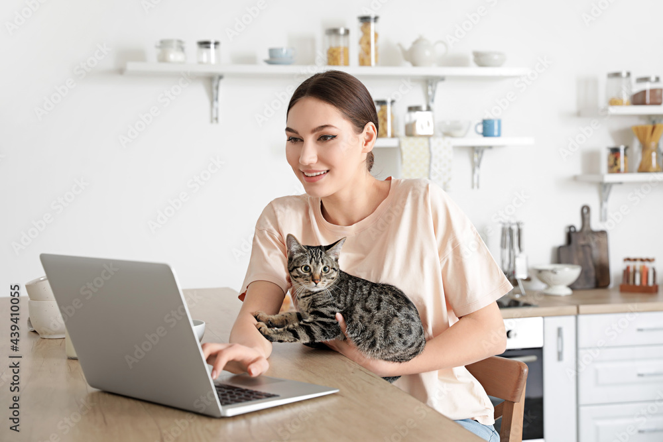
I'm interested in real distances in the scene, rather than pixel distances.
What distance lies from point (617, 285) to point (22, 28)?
323 cm

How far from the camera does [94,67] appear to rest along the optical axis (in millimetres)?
2783

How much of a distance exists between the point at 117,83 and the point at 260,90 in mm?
658

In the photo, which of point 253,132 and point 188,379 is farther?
point 253,132

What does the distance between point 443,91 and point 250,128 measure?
101 cm

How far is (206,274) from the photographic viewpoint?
296 centimetres

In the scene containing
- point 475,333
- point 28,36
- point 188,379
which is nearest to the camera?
point 188,379

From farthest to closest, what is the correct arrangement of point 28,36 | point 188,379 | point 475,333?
point 28,36
point 475,333
point 188,379

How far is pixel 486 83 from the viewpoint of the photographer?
3.19 meters

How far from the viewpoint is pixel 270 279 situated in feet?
4.61

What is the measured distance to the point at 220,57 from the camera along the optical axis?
288 cm

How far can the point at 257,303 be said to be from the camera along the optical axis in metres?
1.36

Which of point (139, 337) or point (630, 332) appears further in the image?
point (630, 332)

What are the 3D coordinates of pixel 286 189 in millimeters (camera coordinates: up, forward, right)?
(154, 3020, -221)

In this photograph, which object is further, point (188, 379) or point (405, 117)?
point (405, 117)

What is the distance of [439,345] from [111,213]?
2052mm

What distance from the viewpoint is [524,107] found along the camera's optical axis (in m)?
3.23

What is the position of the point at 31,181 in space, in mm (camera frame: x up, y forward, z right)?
(178, 2736, -1343)

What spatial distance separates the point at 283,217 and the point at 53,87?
1.80m

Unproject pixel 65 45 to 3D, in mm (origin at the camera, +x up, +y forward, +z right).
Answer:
(792, 2756, -1200)

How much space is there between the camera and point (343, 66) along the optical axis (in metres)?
2.86

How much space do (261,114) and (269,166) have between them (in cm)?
26

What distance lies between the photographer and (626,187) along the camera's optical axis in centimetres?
336
